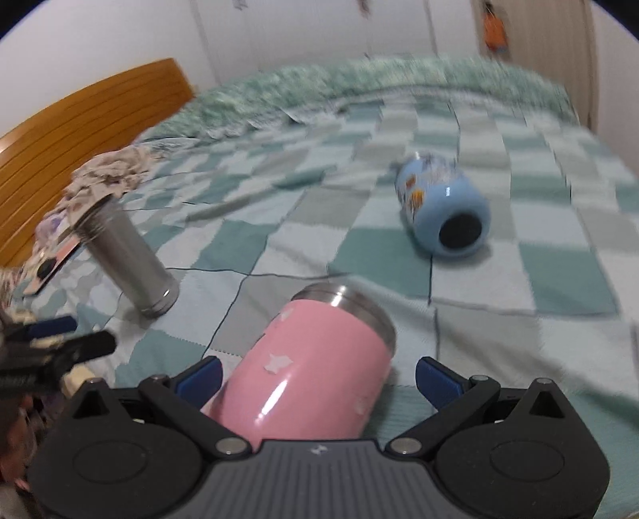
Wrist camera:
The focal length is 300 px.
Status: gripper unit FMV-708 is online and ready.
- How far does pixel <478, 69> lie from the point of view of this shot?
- 0.648 m
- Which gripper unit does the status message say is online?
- FMV-708
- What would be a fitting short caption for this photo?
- Gripper reaching over a checked bedspread
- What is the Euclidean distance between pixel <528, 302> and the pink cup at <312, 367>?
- 0.206 m
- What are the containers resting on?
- A checked bedspread
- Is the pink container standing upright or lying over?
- Lying on its side
